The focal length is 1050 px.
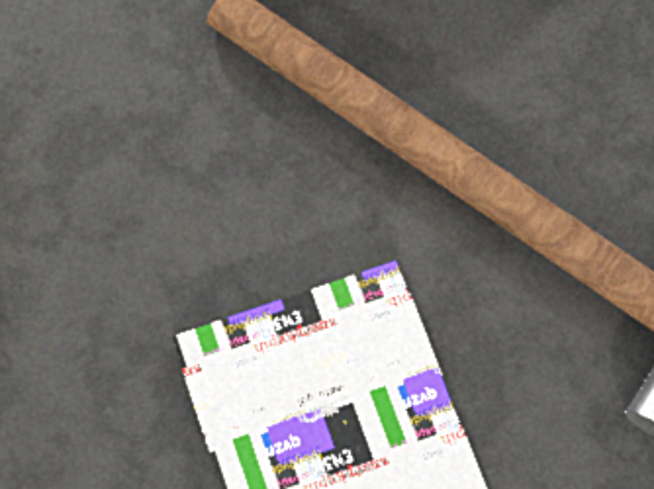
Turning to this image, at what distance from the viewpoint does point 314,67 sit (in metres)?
0.547

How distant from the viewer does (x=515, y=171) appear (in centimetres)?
57.5

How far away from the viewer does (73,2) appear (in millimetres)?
565

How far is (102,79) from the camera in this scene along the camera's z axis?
0.558 meters

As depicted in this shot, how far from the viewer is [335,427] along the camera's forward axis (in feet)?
1.702

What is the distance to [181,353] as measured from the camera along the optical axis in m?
0.517

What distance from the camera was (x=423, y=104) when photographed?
0.577 m

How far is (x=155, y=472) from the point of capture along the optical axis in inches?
20.39
